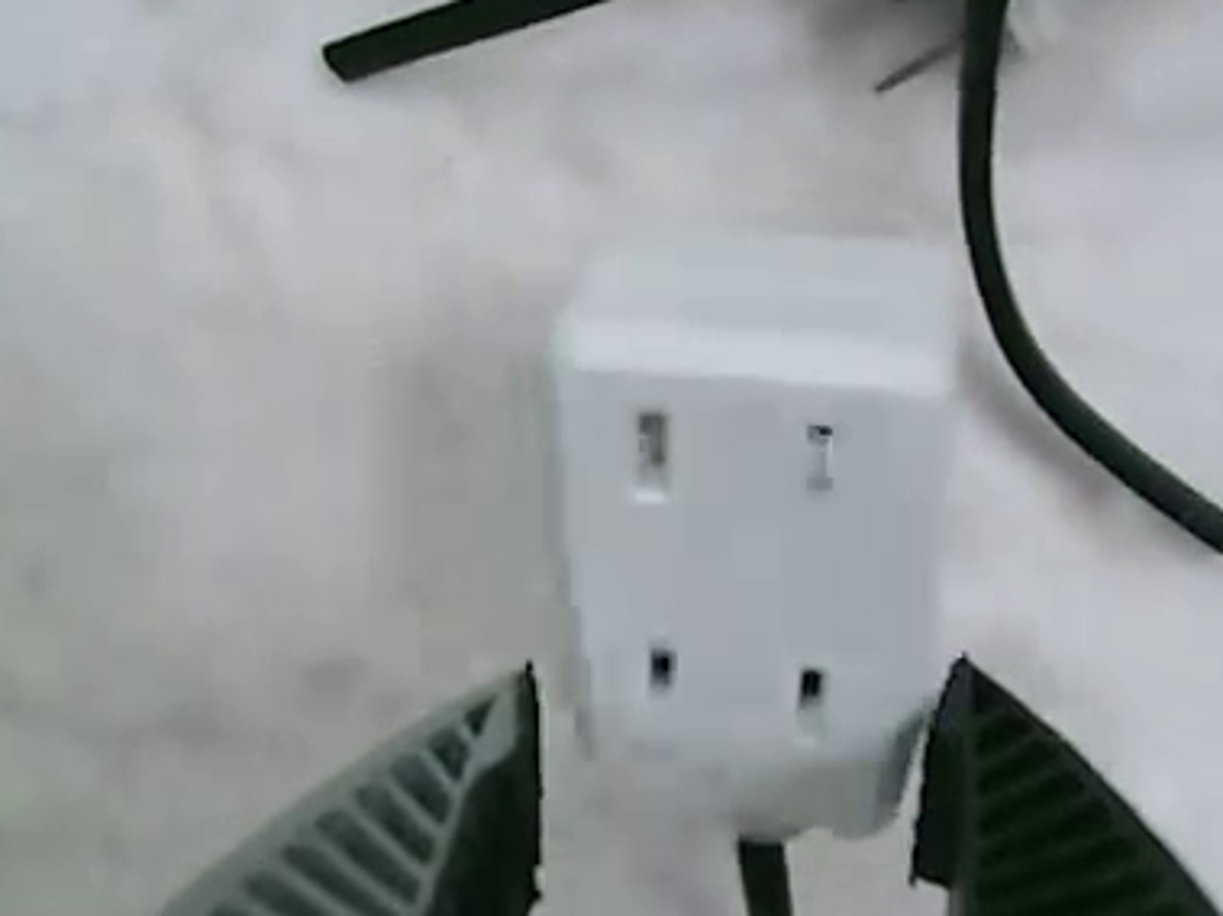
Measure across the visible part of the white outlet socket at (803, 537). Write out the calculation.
Actual span ≈ 3.0 cm
Edges: (556, 537), (940, 537)
Span in pixels = 940 - 556 = 384 px
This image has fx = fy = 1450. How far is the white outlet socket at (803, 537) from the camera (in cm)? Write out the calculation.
Depth = focal length · actual span / span in pixels = 1450 · 3.0 / 384 = 11.3 cm
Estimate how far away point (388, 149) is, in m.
0.18
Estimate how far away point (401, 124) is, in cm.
17.5
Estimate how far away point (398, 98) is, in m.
0.17
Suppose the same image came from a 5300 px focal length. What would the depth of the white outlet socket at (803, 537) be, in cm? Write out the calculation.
Depth = focal length · actual span / span in pixels = 5300 · 3.0 / 384 = 41.4 cm
